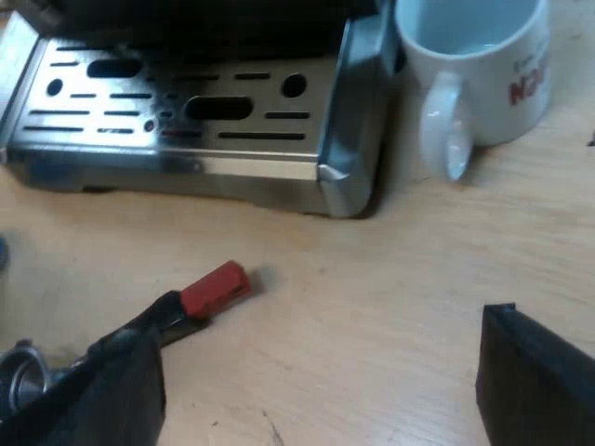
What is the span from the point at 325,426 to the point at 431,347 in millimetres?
80

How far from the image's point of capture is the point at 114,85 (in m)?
0.449

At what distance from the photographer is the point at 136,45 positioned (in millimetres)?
458

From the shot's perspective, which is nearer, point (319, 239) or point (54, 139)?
point (319, 239)

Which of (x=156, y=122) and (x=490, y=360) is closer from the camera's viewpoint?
(x=490, y=360)

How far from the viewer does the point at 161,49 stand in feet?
1.457

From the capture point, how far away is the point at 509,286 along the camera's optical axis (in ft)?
1.103

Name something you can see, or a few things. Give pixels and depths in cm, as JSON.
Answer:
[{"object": "mug", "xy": [474, 84], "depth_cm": 31.0}]

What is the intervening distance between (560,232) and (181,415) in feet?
0.876

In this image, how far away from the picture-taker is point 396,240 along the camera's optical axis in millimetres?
373

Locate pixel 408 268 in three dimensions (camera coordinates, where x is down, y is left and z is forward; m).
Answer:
(0.023, -0.066, 0.362)

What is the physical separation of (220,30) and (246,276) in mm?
188

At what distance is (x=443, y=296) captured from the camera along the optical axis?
0.348m

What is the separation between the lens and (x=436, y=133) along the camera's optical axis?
1.018 ft

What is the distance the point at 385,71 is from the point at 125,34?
225 mm

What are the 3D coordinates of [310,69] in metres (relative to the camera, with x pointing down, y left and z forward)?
(-0.110, -0.003, 0.382)

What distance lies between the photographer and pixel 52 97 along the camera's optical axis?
472mm

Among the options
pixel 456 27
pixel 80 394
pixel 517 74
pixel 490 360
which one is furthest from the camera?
pixel 456 27
